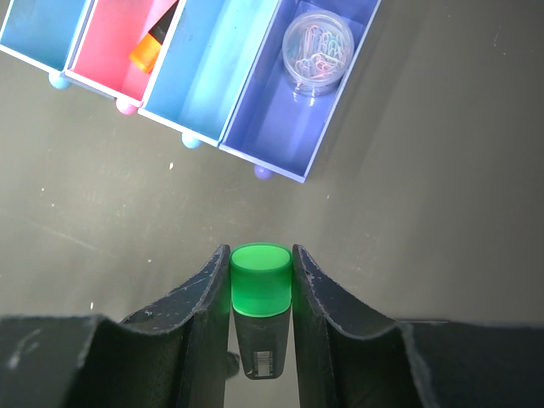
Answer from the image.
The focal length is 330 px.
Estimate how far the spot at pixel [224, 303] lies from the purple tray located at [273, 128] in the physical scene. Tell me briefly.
approx 25.8 cm
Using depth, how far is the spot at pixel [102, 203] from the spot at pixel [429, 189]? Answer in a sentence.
The distance is about 34.6 cm.
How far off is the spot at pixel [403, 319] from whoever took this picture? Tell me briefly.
Looks like 33.7 cm.
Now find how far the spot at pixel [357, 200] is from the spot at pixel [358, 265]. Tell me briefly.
About 6.7 cm, straight-line.
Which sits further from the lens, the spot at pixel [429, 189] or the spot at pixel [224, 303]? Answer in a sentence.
The spot at pixel [429, 189] is further away.
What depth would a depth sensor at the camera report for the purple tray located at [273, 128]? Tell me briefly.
Around 33.7 cm.
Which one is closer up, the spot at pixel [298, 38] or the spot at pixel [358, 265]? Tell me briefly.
The spot at pixel [298, 38], by the look of it.
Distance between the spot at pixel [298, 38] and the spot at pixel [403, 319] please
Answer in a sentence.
They're about 28.7 cm apart.
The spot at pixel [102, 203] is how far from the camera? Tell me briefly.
36.8 cm.
